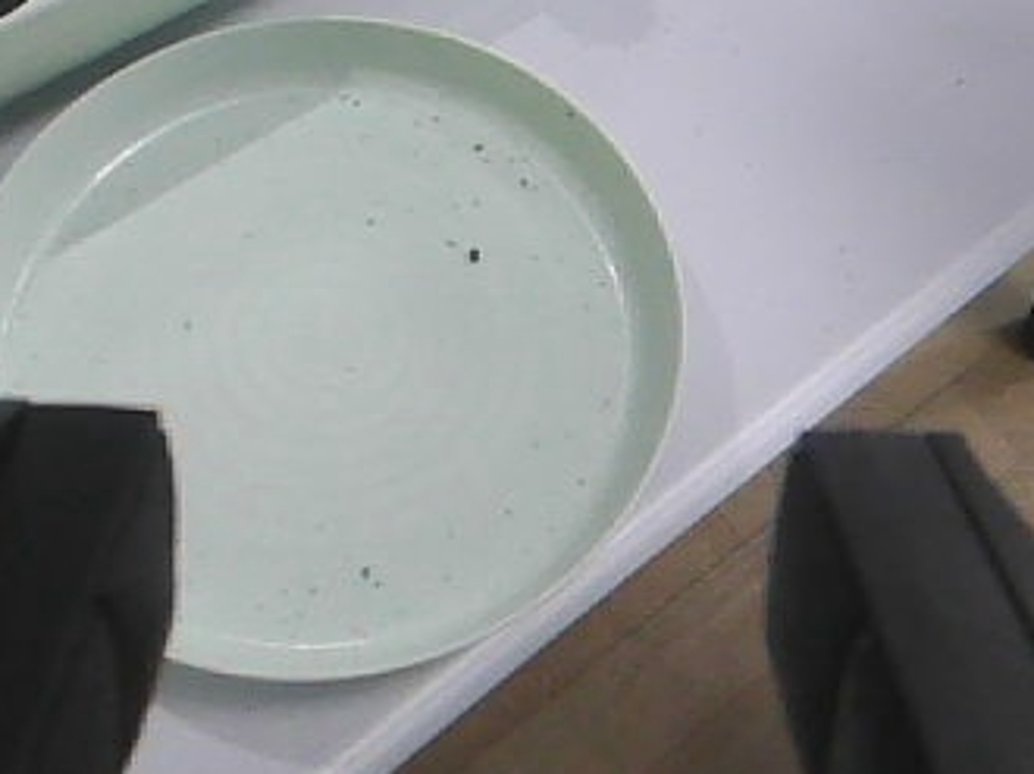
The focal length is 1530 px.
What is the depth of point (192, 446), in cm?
38.4
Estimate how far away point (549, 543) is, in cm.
37.3
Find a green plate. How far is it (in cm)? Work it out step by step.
Pixel: (318, 336)
Edge pixels: (98, 85), (562, 582)
Apparent span = sqrt((562 - 98)^2 + (582 - 85)^2) = 680 px
Real span: about 18.2 cm
Distance = focal length * real span / apparent span = 1530 * 18.2 / 680 = 41.0 cm
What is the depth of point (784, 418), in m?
0.40
